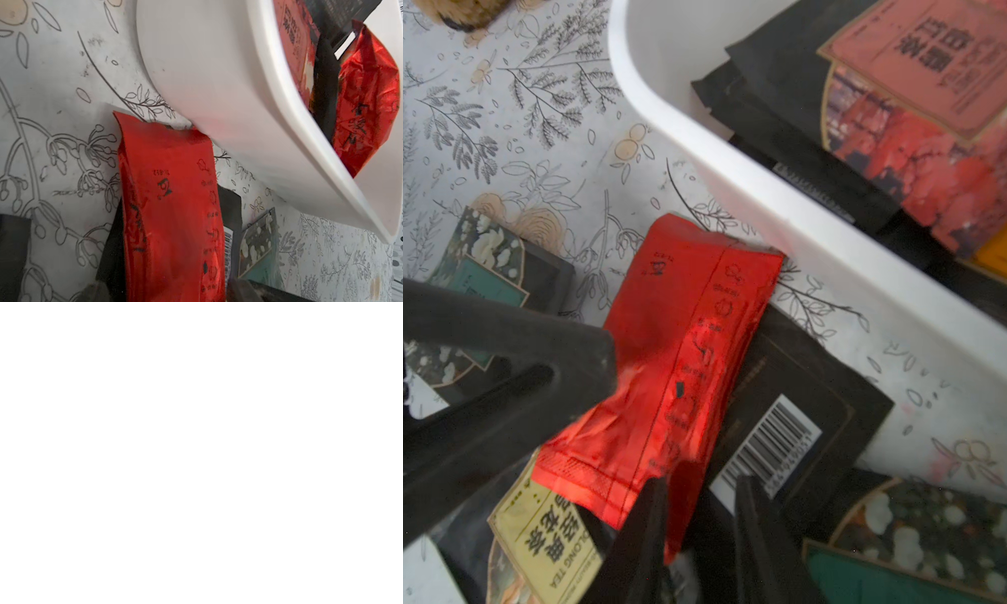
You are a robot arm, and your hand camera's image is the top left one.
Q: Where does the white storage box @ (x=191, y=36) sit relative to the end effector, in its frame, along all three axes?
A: Right: 0.009 metres, up: 0.074 metres, forward: 0.031 metres
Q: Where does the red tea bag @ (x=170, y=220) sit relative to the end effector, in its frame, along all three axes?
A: Right: 0.003 metres, up: 0.015 metres, forward: 0.017 metres
